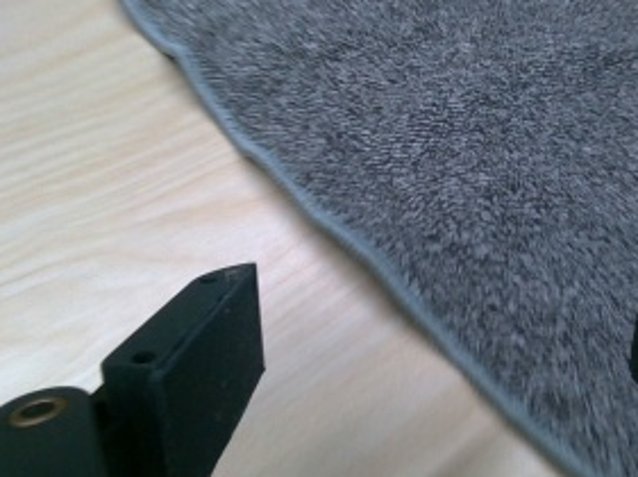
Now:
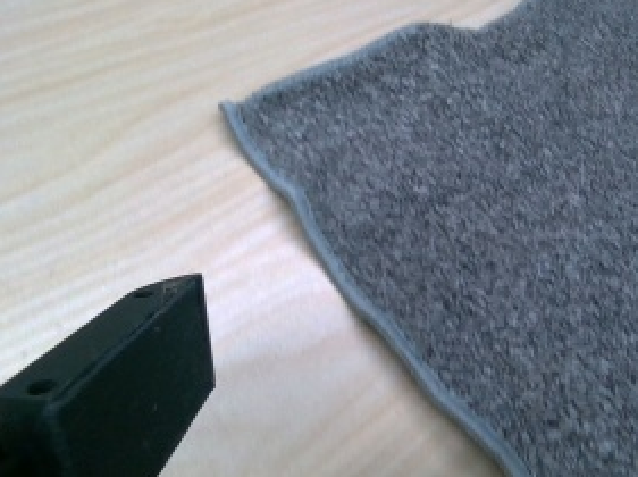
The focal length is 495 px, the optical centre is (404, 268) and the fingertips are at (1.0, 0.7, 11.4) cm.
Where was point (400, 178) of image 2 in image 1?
[289, 35]
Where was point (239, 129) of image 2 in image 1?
[130, 1]
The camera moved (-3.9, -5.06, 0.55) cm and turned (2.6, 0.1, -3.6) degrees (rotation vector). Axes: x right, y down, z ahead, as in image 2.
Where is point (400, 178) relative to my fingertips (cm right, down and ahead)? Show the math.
In image 1: (289, 35)
Lens distortion: small
With the camera's turn undone = (289, 35) rotated by (-2.6, -0.1, 3.6) degrees = (304, 55)
Disparity in y = 55 - 178 = -123 px
Pixels from centre = 55 - 268 = -213 px
Depth = (focal length × move down - pixels from centre × move ahead) / disparity = (495 × (-5.06) - (-213) × 0.55) / (-123) = (-2504.7 - (-117.15)) / (-123) = -2387.55 / (-123) = 19.4 cm
Right of the camera = (x - centre x) × depth / focal length = (400 - 404) × 19.4 / 495 = -0.2 cm
Down from the camera = (y - centre y) × depth / focal length = (178 - 268) × 19.4 / 495 = -3.5 cm
Offset = (right, down, depth) - fingertips = (-0.2, -3.5, 19.4) - (1.0, 0.7, 11.4) = (-1.2, -4.2, 8.0) cm
Between the fingers? no
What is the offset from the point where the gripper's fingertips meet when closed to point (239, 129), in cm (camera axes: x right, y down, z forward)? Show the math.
In image 1: (130, 1)
Lens distortion: small
With the camera's turn undone = (130, 1) rotated by (-2.6, -0.1, 3.6) degrees = (152, 13)
Disparity in y = 13 - 129 = -116 px
Pixels from centre = 13 - 268 = -255 px
Depth = (focal length × move down - pixels from centre × move ahead) / disparity = (495 × (-5.06) - (-255) × 0.55) / (-116) = (-2504.7 - (-140.25)) / (-116) = -2364.45 / (-116) = 20.4 cm
Right of the camera = (x - centre x) × depth / focal length = (239 - 404) × 20.4 / 495 = -6.8 cm
Down from the camera = (y - centre y) × depth / focal length = (129 - 268) × 20.4 / 495 = -5.7 cm
Offset = (right, down, depth) - fingertips = (-6.8, -5.7, 20.4) - (1.0, 0.7, 11.4) = (-7.8, -6.4, 9.0) cm
Between the fingers? no
